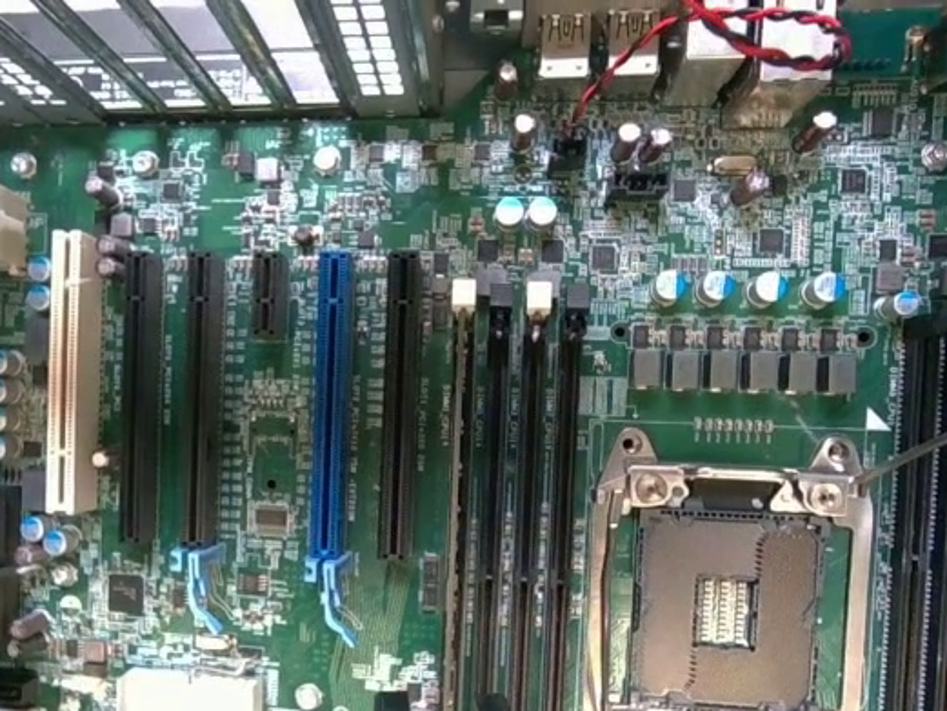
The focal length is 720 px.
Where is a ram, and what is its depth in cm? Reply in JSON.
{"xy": [453, 544], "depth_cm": 20.1}
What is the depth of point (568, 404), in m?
0.21
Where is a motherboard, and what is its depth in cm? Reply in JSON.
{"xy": [268, 455], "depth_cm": 22.3}
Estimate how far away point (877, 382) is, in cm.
19.8
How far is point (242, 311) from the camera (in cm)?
22.3
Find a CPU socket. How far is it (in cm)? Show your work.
Position in the image: (722, 610)
Opposite edges: (587, 608), (868, 623)
Apparent size = √((868 − 587)² + (623 − 608)²) = 281 px
Real size ≈ 7.8 cm
Distance = focal length × real size ÷ apparent size = 720 × 7.8 ÷ 281 = 20.0 cm
